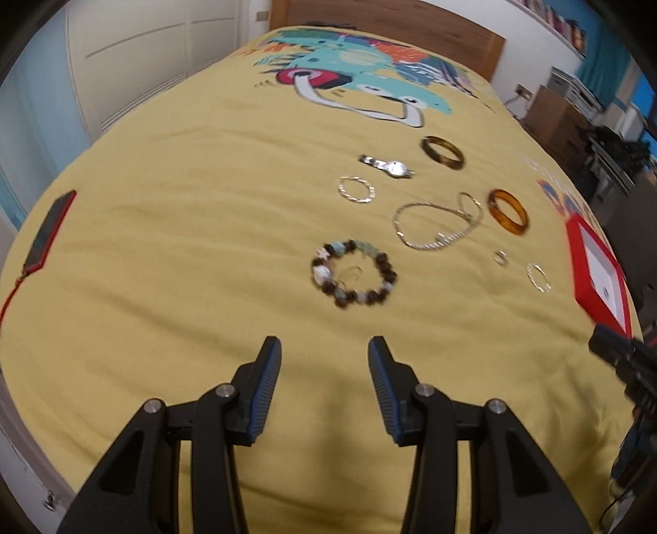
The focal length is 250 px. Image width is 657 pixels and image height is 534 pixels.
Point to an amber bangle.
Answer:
[507,210]

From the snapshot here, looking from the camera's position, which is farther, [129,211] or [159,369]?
[129,211]

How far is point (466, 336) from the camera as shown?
0.190 meters

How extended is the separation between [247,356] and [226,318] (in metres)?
0.033

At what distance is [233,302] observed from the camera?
0.183 metres

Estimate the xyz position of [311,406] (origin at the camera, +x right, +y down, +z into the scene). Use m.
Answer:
(-0.009, 0.087, 0.153)

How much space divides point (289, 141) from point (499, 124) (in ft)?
2.530

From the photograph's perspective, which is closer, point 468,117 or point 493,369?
point 493,369

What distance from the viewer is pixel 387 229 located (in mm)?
237

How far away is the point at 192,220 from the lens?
0.715 ft

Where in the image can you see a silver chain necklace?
[437,225]

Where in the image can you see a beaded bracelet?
(353, 274)

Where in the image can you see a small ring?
(500, 257)

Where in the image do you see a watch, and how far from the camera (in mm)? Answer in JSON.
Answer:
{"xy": [388, 165], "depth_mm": 289}

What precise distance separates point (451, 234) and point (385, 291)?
113 millimetres

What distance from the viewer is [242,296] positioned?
0.186 meters

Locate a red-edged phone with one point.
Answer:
(49, 230)

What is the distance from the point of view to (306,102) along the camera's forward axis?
369 millimetres

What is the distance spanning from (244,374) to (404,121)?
456mm

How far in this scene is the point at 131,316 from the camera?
0.535 feet

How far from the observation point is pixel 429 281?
21.5 centimetres

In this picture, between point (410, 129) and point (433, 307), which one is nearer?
point (433, 307)

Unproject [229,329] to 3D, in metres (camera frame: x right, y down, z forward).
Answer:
(-0.070, 0.039, 0.172)
